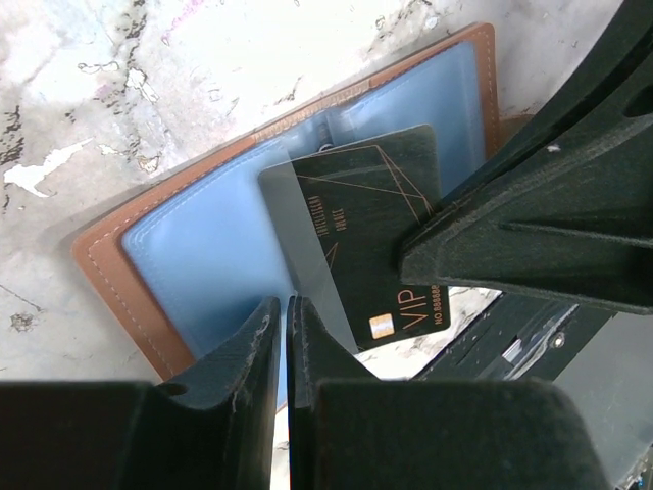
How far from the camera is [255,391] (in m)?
0.089

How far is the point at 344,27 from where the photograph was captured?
0.135 m

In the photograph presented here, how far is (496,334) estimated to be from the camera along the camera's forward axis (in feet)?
0.854

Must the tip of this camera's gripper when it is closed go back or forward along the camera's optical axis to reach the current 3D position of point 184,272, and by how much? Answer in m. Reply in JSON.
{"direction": "back", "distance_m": 0.023}

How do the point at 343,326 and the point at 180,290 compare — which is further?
the point at 343,326

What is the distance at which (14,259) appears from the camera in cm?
10.5

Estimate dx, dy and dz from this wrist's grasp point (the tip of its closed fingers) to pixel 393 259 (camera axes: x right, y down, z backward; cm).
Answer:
(3.6, -1.5, -0.6)

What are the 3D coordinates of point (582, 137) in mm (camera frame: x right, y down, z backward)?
(67, -28, -119)

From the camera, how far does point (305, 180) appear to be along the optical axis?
0.135 metres

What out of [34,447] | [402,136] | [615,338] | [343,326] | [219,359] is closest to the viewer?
[34,447]

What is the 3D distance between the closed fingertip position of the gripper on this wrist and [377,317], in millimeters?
37

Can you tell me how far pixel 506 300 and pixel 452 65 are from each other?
146 mm

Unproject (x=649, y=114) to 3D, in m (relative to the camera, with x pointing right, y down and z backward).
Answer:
(0.077, -0.031, -0.108)

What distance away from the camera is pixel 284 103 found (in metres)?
0.133

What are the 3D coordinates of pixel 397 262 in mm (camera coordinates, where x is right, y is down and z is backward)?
(24, 6, -155)

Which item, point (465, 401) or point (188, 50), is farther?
point (188, 50)

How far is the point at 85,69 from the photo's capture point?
0.101 meters

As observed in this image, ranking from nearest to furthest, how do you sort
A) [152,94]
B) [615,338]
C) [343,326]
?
1. [152,94]
2. [343,326]
3. [615,338]

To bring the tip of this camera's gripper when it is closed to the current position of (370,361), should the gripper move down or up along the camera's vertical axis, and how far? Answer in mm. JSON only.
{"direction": "down", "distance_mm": 33}

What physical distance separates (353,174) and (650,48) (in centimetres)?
8.4

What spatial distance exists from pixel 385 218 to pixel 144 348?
8.5cm

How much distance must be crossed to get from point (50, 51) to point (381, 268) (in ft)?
0.370

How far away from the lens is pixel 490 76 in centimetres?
17.3

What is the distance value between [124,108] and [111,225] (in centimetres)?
3.0

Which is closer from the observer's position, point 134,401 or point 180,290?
point 134,401

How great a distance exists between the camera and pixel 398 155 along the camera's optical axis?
13.6 centimetres

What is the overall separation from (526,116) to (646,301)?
0.099m
